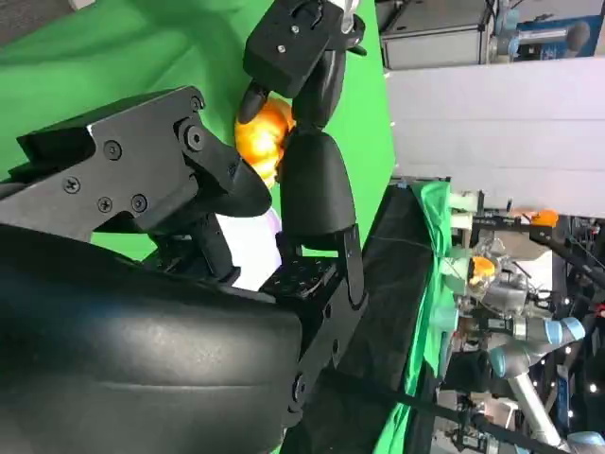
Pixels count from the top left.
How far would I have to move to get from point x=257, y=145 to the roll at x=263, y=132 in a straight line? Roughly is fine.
14 mm
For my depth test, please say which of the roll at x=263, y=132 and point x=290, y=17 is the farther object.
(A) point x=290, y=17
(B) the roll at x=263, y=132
B
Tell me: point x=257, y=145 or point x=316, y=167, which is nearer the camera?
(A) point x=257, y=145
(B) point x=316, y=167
B
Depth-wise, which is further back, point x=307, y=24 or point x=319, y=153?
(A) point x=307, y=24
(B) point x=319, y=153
A
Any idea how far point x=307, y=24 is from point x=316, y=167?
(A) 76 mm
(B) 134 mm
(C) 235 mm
C
